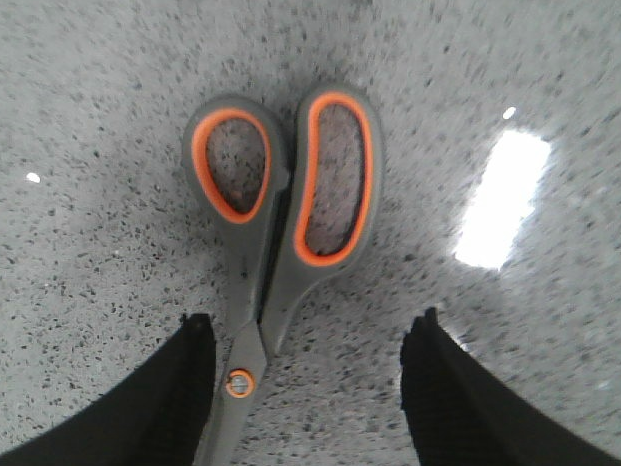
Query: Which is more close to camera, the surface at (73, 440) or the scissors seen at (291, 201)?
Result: the surface at (73, 440)
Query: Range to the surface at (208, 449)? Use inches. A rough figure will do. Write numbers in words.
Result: eight inches
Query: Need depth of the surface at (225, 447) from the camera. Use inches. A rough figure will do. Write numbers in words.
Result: eight inches
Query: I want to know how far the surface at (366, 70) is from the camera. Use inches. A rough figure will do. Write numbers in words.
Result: seven inches
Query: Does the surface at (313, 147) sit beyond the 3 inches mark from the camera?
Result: yes
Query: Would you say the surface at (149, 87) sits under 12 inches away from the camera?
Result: yes
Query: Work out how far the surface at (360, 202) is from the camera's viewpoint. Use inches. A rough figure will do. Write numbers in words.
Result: eight inches
